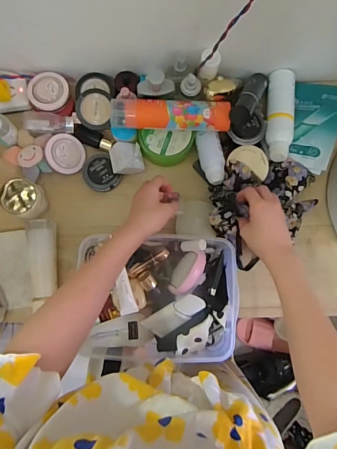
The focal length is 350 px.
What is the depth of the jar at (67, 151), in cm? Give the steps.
Edge pixels: (44, 154), (85, 154)
Physical size ≈ 7.5 cm
Size in pixels = 85 - 44 = 41 px
Depth = focal length * physical size / size in pixels = 350 * 7.5 / 41 = 64.0 cm
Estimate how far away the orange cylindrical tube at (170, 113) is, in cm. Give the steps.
Edge pixels: (110, 113), (229, 116)
Physical size ≈ 20.4 cm
Size in pixels = sqrt((229 - 110)^2 + (116 - 113)^2) = 119 px
Depth = focal length * physical size / size in pixels = 350 * 20.4 / 119 = 60.0 cm
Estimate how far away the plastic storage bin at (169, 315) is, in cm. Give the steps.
Edge pixels: (80, 350), (234, 350)
Physical size ≈ 26.1 cm
Size in pixels = 234 - 80 = 154 px
Depth = focal length * physical size / size in pixels = 350 * 26.1 / 154 = 59.3 cm
